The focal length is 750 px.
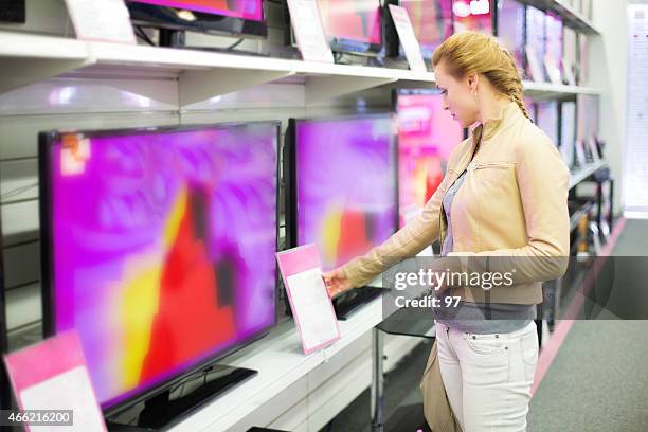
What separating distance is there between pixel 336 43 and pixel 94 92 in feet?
3.42

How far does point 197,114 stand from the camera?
2.13 m

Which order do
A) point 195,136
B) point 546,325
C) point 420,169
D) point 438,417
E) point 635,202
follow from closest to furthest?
point 195,136, point 438,417, point 420,169, point 546,325, point 635,202

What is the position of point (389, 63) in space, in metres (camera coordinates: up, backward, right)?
(0.67, -3.29, 0.29)

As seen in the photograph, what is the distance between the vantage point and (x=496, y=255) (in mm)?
1726

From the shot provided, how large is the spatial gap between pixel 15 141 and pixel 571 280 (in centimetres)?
493

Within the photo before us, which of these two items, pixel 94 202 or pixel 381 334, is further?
pixel 381 334

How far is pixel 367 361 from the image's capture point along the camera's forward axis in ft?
11.2

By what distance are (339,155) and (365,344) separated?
1.29 metres

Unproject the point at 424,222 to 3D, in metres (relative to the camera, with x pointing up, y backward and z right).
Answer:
(-0.02, -2.08, 0.28)

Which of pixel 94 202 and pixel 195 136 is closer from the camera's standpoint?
pixel 94 202

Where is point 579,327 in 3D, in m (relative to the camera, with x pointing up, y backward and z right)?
(-0.72, -4.81, 1.65)

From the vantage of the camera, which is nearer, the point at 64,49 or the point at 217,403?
the point at 64,49

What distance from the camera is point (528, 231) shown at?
170 centimetres

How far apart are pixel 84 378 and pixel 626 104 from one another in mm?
8561

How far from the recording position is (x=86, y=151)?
1.31 meters

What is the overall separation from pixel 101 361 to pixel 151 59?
573mm

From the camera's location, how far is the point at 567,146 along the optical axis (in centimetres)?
646

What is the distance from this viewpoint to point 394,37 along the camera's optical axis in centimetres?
308

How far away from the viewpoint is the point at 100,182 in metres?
1.35

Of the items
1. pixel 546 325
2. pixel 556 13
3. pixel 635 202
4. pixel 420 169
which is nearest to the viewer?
pixel 420 169

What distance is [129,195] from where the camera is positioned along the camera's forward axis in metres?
1.44

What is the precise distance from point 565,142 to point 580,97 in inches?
44.7
